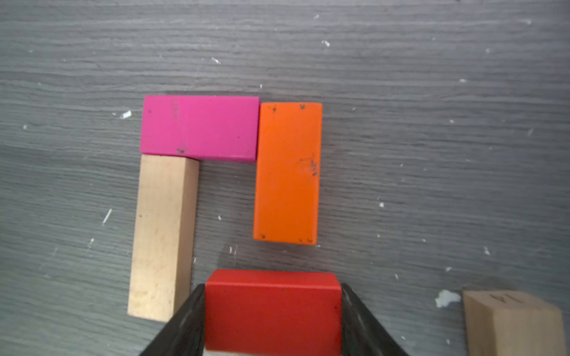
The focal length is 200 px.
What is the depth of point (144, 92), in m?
0.116
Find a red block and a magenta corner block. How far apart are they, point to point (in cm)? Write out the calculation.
Red block: at (273, 311), depth: about 8.1 cm
Magenta corner block: at (199, 128), depth: about 9.5 cm
Offset in the image plane: about 8.1 cm
Depth offset = 9.5 - 8.1 = 1.4 cm
Total distance = sqrt(offset in the image plane^2 + depth offset^2) = sqrt(8.1^2 + 1.4^2) = 8.2 cm
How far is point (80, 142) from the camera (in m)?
0.120
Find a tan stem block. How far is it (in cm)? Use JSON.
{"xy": [163, 237], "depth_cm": 9.5}
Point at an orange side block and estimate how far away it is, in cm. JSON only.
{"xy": [286, 172], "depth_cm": 8.9}
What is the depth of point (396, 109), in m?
0.099
